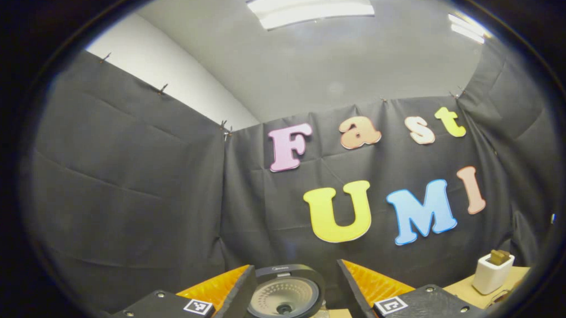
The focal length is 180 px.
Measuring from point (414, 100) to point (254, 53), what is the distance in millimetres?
2398

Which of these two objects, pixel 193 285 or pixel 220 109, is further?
pixel 220 109

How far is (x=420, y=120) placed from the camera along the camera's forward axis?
35.14 inches

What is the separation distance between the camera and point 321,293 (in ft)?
1.181

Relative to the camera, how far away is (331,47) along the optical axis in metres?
2.060

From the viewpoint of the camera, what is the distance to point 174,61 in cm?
178.1

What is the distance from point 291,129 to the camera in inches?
50.18

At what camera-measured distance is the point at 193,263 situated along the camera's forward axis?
702 millimetres

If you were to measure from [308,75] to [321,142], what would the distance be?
84.55 inches

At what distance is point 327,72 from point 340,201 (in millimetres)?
2541

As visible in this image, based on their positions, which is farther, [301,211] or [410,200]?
[301,211]

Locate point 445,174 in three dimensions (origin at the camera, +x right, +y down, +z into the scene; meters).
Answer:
(0.896, 0.069, 0.668)

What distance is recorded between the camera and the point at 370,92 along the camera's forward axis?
265.5cm

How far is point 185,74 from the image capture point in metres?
1.997

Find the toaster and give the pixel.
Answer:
(492,274)

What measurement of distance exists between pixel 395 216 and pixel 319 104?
9.639 ft

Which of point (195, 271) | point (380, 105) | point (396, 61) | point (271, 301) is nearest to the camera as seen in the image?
point (271, 301)

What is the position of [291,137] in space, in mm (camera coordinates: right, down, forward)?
(58, -178, 1264)
